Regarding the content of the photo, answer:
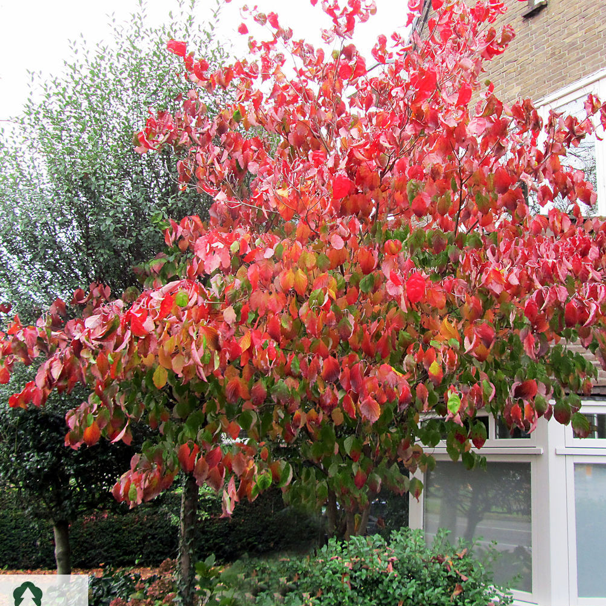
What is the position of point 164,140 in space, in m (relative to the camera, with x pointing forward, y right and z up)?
(4.82, -1.10, 1.29)

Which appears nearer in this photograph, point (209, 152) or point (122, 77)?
point (209, 152)

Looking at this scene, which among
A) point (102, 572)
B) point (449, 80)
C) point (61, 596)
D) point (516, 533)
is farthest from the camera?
point (102, 572)

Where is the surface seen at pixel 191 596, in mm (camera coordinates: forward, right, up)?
(5344, -955, -2523)

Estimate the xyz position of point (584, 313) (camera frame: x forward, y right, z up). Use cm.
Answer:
(357, 168, -6)

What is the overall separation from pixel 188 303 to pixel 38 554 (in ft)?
38.1

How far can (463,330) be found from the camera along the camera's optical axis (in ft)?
12.2

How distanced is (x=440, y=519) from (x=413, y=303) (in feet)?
13.5

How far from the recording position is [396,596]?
424 cm

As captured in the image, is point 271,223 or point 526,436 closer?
point 271,223

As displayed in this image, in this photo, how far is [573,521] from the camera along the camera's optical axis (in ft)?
18.7

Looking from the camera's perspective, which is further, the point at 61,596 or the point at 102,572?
the point at 102,572

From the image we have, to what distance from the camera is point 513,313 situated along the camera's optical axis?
3.48 meters

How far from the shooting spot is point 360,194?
12.2ft

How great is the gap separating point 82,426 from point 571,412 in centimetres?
340

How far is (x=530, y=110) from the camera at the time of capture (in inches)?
155

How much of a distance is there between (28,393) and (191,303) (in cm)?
128

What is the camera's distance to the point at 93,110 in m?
6.66

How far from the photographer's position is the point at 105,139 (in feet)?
21.9

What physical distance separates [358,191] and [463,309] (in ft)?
3.16

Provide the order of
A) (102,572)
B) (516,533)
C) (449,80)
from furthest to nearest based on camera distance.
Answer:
(102,572)
(516,533)
(449,80)

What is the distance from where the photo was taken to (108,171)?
6.51m

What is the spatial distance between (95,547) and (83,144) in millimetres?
8029
